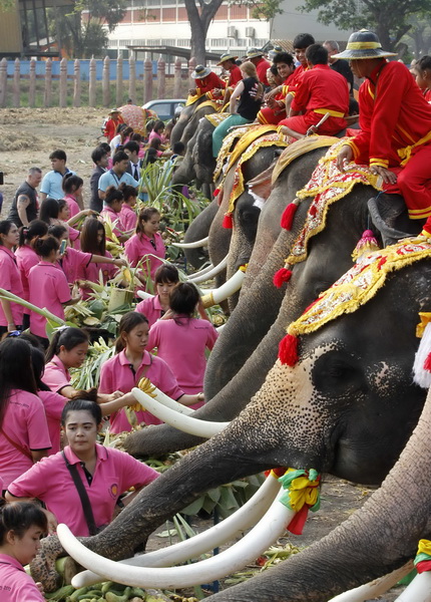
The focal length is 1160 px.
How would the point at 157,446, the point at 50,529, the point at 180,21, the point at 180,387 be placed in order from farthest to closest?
the point at 180,21 > the point at 180,387 > the point at 157,446 > the point at 50,529

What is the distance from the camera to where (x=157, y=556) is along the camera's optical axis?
14.0 feet

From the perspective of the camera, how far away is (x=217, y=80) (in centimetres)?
1667

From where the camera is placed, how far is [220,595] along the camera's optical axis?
11.5ft

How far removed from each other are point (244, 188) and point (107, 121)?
13803mm

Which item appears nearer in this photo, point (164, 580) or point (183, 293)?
point (164, 580)

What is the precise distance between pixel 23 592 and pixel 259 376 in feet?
6.05

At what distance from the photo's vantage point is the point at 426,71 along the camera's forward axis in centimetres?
846

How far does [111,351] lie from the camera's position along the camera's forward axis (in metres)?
7.63

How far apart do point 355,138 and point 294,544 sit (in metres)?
2.13

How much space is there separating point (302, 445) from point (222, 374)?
2.42 meters

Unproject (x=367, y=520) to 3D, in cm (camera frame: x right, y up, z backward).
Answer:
(45, -66, -346)

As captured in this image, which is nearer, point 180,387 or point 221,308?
point 180,387

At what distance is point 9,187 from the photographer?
74.5ft

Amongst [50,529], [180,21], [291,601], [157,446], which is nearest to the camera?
[291,601]

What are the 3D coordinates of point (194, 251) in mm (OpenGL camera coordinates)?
(-215, 519, -12094)

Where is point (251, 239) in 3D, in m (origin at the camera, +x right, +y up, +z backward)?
(0.26, 0.44, -8.30)

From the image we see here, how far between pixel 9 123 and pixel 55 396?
30.5 metres

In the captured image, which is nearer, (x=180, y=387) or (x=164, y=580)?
(x=164, y=580)

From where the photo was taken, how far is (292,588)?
11.2ft

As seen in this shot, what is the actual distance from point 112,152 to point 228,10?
1834 inches

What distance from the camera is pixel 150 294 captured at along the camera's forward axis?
924 cm

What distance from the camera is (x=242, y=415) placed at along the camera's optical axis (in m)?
4.32
